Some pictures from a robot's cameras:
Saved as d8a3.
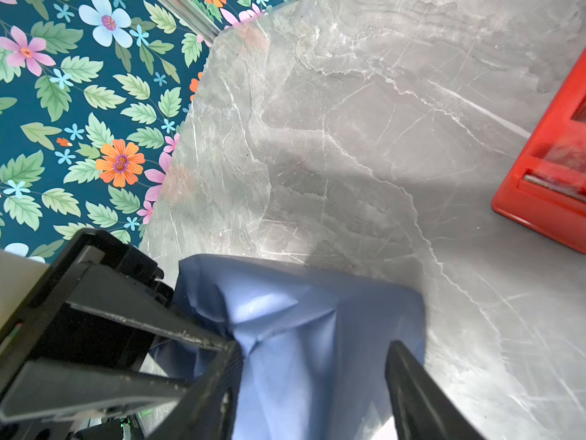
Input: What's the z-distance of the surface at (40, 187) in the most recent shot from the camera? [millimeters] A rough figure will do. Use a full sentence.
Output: The distance between the lens and the surface at (40, 187) in the most recent shot is 546 mm.
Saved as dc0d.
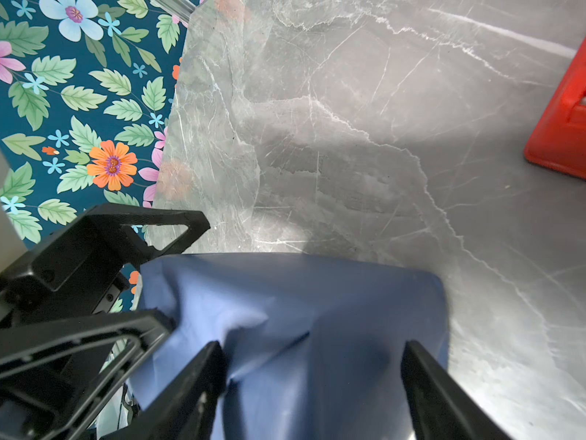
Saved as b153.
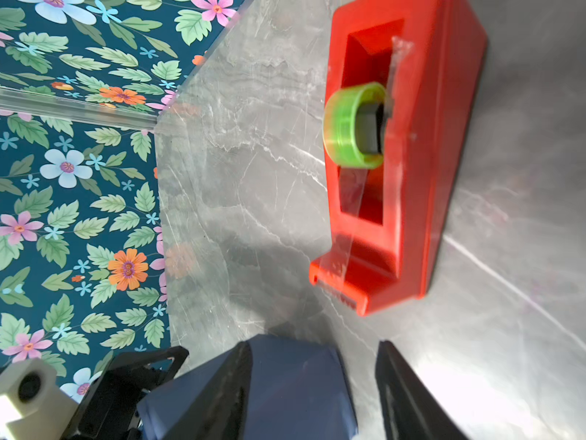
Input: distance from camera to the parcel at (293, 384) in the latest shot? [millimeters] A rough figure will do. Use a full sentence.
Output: The parcel at (293, 384) in the latest shot has a depth from the camera of 200 mm.
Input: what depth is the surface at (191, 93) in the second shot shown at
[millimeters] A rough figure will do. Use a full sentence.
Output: The surface at (191, 93) in the second shot shown has a depth from the camera of 509 mm.
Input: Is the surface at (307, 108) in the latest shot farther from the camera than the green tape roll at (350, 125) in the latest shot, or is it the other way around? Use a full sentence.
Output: Of the pair the surface at (307, 108) in the latest shot and the green tape roll at (350, 125) in the latest shot, the one farther out is the surface at (307, 108) in the latest shot.
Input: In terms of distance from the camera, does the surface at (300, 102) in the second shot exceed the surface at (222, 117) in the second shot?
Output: No.
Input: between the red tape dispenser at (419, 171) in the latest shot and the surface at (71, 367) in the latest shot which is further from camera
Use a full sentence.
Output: As for the red tape dispenser at (419, 171) in the latest shot and the surface at (71, 367) in the latest shot, the farther away is the surface at (71, 367) in the latest shot.
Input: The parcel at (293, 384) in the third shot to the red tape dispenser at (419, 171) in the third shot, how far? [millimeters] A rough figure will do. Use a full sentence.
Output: distance from the parcel at (293, 384) in the third shot to the red tape dispenser at (419, 171) in the third shot is roughly 179 mm
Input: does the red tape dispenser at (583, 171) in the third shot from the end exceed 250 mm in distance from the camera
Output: No.
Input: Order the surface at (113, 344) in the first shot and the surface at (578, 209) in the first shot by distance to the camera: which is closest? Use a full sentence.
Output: Of the two, the surface at (113, 344) in the first shot and the surface at (578, 209) in the first shot, the one nearest the camera is the surface at (578, 209) in the first shot.
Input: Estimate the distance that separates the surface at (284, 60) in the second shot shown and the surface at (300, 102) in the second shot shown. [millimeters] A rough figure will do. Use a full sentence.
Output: The straight-line distance between the surface at (284, 60) in the second shot shown and the surface at (300, 102) in the second shot shown is 74 mm.
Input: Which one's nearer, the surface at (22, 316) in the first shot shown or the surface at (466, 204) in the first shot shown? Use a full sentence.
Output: Comparing how far the surface at (22, 316) in the first shot shown and the surface at (466, 204) in the first shot shown are from the camera, the nearer is the surface at (22, 316) in the first shot shown.
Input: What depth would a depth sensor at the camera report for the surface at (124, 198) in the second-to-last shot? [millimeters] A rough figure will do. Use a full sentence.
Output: From where the picture was taken, the surface at (124, 198) in the second-to-last shot is about 630 mm away.
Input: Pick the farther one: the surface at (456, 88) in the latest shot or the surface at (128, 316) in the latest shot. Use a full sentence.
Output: Between the surface at (456, 88) in the latest shot and the surface at (128, 316) in the latest shot, the object deeper in the scene is the surface at (128, 316) in the latest shot.
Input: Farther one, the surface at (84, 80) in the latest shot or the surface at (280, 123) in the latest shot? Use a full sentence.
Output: Between the surface at (84, 80) in the latest shot and the surface at (280, 123) in the latest shot, the greater distance from the camera belongs to the surface at (84, 80) in the latest shot.
